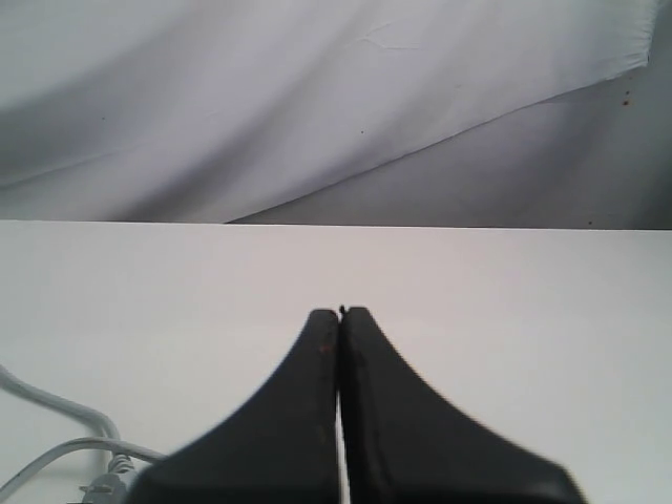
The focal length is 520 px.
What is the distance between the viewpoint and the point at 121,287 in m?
0.541

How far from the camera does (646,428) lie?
1.295 ft

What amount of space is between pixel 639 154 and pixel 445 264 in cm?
62.8

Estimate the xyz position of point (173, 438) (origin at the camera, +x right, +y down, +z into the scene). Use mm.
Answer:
(-112, 147, 365)

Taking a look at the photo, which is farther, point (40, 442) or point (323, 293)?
point (323, 293)

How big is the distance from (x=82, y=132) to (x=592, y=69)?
33.40 inches

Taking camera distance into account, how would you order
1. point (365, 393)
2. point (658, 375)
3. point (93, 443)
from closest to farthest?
1. point (365, 393)
2. point (93, 443)
3. point (658, 375)

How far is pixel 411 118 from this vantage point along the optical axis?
873mm

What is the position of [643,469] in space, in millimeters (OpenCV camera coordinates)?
(213, 167, 360)

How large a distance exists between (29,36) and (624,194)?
1058 millimetres

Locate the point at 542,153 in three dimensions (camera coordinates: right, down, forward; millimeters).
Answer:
(385, -139, 963)

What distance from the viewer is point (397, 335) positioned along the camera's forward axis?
1.597 ft

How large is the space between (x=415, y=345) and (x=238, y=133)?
1.576 ft

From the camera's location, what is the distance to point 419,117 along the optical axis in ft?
2.874

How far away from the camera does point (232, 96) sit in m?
0.788

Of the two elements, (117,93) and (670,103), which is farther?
(670,103)

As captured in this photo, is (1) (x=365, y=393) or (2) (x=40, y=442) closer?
(1) (x=365, y=393)

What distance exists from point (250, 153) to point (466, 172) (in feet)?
1.287

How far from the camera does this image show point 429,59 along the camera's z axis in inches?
33.08

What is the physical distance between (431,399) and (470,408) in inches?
14.08

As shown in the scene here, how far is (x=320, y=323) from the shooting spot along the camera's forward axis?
0.106m

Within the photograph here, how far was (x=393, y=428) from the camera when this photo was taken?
0.068m

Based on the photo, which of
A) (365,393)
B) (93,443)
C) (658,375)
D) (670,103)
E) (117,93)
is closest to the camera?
(365,393)
